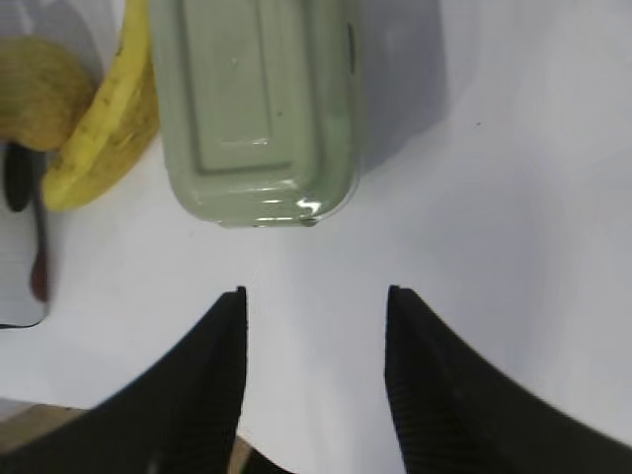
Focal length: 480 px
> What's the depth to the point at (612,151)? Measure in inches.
8.3 in.
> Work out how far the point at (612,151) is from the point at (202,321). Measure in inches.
7.7 in.
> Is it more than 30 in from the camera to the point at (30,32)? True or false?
False.
